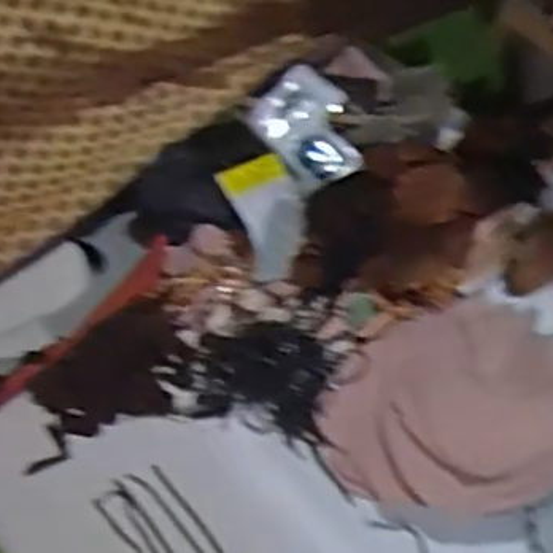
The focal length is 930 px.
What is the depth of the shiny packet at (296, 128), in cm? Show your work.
Endpoints: (281, 75), (360, 170)
Physical size ≈ 14.2 cm
Size in the image = √((360 - 281)² + (170 - 75)²) = 124 px
Depth = focal length · physical size / size in the image = 930 · 14.2 / 124 = 106.5 cm
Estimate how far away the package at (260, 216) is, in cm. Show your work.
Endpoints: (243, 163), (287, 275)
Physical size ≈ 12.9 cm
Size in the image = √((287 - 243)² + (275 - 163)²) = 120 px
Depth = focal length · physical size / size in the image = 930 · 12.9 / 120 = 100.0 cm
